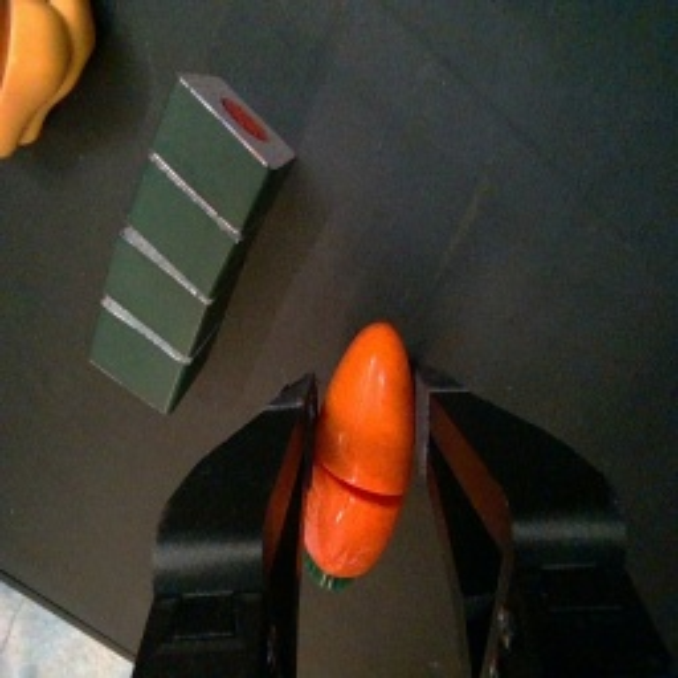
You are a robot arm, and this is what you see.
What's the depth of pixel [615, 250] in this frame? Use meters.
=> That's 0.139 m.
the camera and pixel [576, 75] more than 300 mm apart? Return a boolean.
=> False
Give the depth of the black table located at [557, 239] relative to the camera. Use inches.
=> Approximately 5.5 in.
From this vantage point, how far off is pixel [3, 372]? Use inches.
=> It's roughly 7.5 in from the lens.
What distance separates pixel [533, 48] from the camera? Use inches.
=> Roughly 5.0 in.
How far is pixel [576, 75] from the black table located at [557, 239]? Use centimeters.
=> Looks like 3.8 cm.
